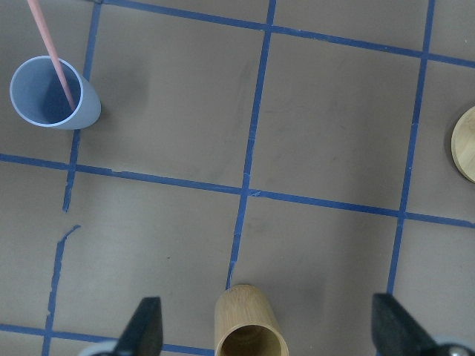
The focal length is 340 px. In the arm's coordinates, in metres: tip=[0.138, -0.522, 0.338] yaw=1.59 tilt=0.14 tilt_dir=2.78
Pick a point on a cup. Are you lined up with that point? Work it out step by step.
Cup: pixel (56, 96)
Where the gripper would land: (236, 227)
Gap right in the picture ≈ -0.239 m
Gap up in the picture ≈ 0.183 m
Picture right, in the arm's axes = (cos(yaw), sin(yaw)) = (cos(1.59), sin(1.59)) = (-0.019, 1.000)
Picture up, in the arm's axes = (-sin(yaw), cos(yaw)) = (-1.000, -0.019)
Move = gap right · picture right + gap up · picture up = -0.239 · (-0.019, 1.000) + 0.183 · (-1.000, -0.019) = (-0.178, -0.242) m
Goal = tip + move = (0.138, -0.522) + (-0.178, -0.242) = (-0.040, -0.764) m
Distance to move = √((-0.178)² + (-0.242)²) = 0.300 m
Lined up (within 0.02 m)? 0.300 ≥ 0.02, so no
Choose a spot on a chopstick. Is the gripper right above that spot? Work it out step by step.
Chopstick: pixel (52, 52)
Where the gripper would land: (236, 227)
Gap right in the picture ≈ -0.197 m
Gap up in the picture ≈ 0.202 m
Picture right, in the arm's axes = (cos(yaw), sin(yaw)) = (cos(1.59), sin(1.59)) = (-0.019, 1.000)
Picture up, in the arm's axes = (-sin(yaw), cos(yaw)) = (-1.000, -0.019)
Move = gap right · picture right + gap up · picture up = -0.197 · (-0.019, 1.000) + 0.202 · (-1.000, -0.019) = (-0.198, -0.201) m
Goal = tip + move = (0.138, -0.522) + (-0.198, -0.201) = (-0.060, -0.723) m
Distance to move = √((-0.198)² + (-0.201)²) = 0.282 m
Lined up (within 0.02 m)? 0.282 ≥ 0.02, so no
